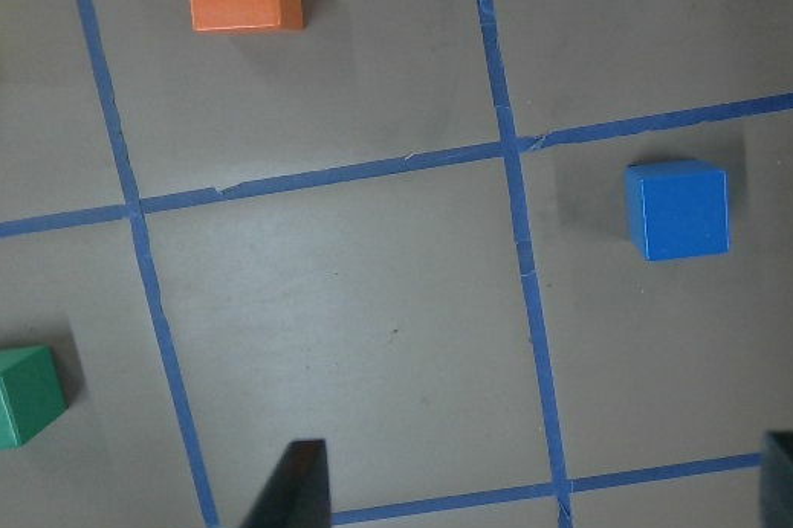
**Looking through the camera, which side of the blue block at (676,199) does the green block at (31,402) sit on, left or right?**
left

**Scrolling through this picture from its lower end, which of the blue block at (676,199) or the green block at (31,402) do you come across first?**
the green block

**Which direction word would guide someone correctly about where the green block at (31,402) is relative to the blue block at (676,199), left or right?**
left

